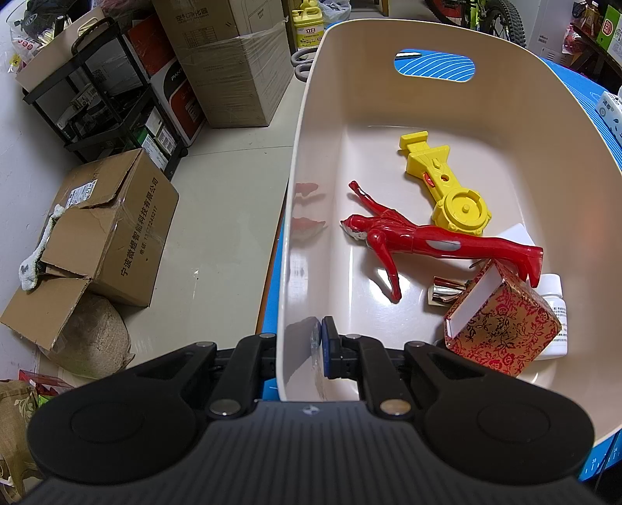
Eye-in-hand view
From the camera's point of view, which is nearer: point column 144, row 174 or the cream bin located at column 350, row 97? That's the cream bin located at column 350, row 97.
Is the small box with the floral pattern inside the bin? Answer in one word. Yes
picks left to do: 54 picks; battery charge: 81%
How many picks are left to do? There are 54 picks left to do.
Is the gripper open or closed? It is open
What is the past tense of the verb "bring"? The past tense of "bring" is "brought".
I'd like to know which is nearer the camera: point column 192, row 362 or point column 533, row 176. Point column 192, row 362, I think.
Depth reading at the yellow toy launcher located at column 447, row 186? Approximately 21.1 centimeters.
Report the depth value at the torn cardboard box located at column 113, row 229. That's 56.1 centimeters.
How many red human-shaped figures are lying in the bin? Just one
